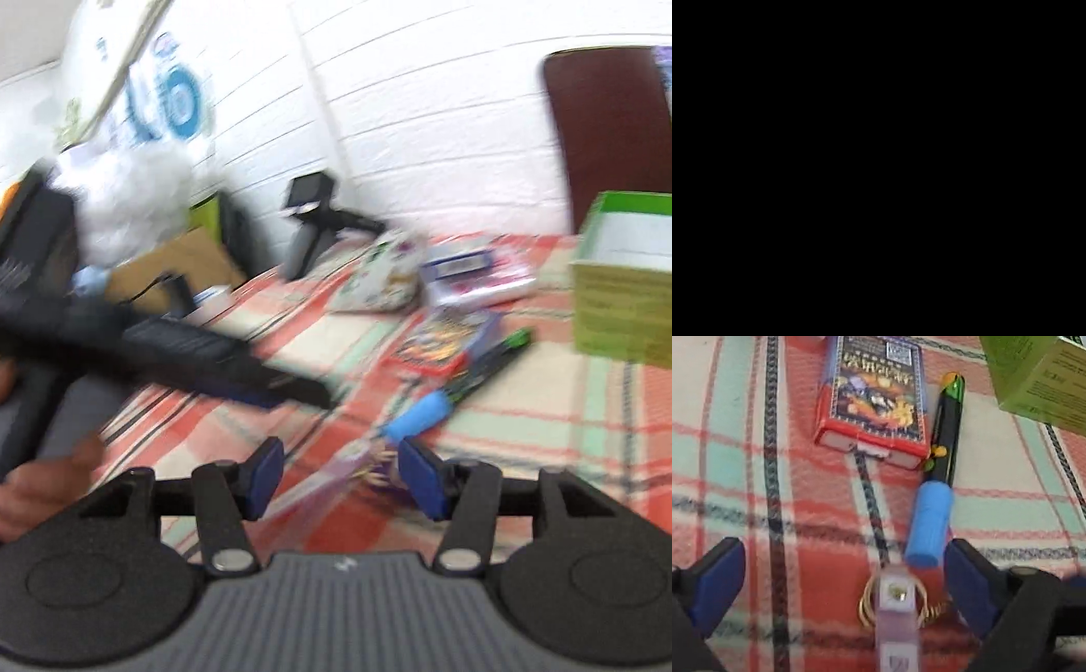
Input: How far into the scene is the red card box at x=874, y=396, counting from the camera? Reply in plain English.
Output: The distance between the lens and the red card box at x=874, y=396 is 0.247 m.
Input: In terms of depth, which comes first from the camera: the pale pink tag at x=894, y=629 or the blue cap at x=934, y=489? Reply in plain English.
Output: Of the pale pink tag at x=894, y=629 and the blue cap at x=934, y=489, nearest the camera position is the pale pink tag.
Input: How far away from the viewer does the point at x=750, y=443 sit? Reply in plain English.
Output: In camera coordinates, the point at x=750, y=443 has a depth of 0.218 m.
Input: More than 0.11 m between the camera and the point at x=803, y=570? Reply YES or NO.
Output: YES
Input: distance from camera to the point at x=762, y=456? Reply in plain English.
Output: The point at x=762, y=456 lies at roughly 0.217 m from the camera.
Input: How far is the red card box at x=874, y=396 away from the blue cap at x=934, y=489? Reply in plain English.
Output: The blue cap at x=934, y=489 lies at a distance from the red card box at x=874, y=396 of about 0.059 m.
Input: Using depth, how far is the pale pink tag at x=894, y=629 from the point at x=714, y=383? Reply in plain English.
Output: In the real scene, the pale pink tag at x=894, y=629 and the point at x=714, y=383 are separated by 0.147 m, point to point.
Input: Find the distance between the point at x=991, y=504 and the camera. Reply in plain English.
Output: Measured from the camera, the point at x=991, y=504 is 0.260 m away.
